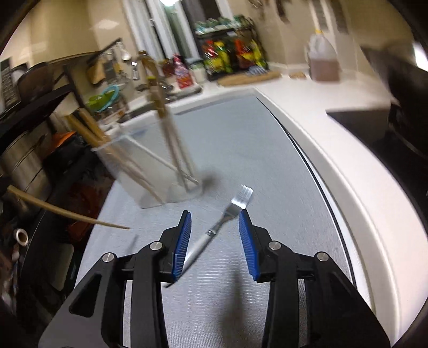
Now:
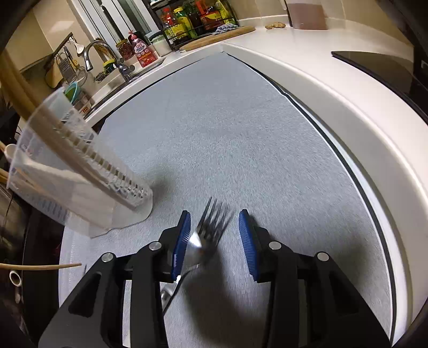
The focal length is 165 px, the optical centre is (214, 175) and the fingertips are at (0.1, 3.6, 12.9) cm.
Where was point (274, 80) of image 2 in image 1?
[286, 129]
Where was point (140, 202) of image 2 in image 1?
[196, 186]
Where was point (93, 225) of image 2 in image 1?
[150, 194]
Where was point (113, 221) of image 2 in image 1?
[170, 196]
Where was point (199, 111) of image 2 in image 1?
[232, 140]
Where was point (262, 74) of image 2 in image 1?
[279, 122]
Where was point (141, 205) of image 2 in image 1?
[194, 189]
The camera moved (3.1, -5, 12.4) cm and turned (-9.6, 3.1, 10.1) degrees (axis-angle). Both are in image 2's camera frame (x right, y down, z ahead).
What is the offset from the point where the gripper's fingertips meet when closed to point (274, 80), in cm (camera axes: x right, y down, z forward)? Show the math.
In image 1: (286, 129)
Lens distortion: too large to triangulate
Depth by eye ≈ 20.8 cm
Right of the camera ≈ 9.2 cm
Down from the camera ≈ -14.5 cm
Offset = (right, down, depth) − fingertips = (9.2, -14.5, 20.8) − (0.1, 3.6, 12.9) = (9.1, -18.1, 7.9) cm
Between the fingers? no
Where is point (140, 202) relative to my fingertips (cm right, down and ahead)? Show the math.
In image 1: (196, 186)
Lens distortion: too large to triangulate
Depth by eye ≈ 15.9 cm
Right of the camera ≈ -7.7 cm
Down from the camera ≈ 2.8 cm
Offset = (right, down, depth) − fingertips = (-7.7, 2.8, 15.9) − (0.1, 3.6, 12.9) = (-7.8, -0.8, 3.0) cm
Between the fingers? no
